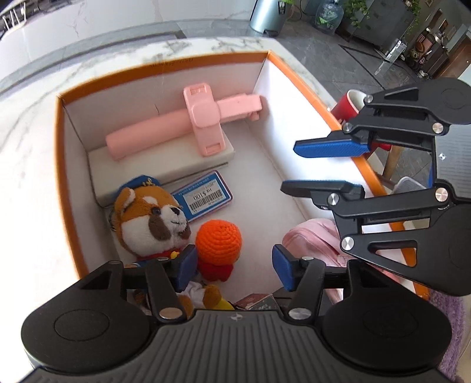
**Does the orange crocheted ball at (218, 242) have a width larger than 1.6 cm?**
Yes.

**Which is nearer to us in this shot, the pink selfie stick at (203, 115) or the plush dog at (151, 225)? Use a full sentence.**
Comparing the pink selfie stick at (203, 115) and the plush dog at (151, 225), the smaller distance from the camera belongs to the plush dog.

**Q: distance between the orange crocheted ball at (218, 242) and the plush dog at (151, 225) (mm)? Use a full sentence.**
A string stretched from the orange crocheted ball at (218, 242) to the plush dog at (151, 225) would measure 56 mm.

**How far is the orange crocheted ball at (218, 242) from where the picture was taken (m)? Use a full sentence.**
The distance from the camera to the orange crocheted ball at (218, 242) is 0.178 m.

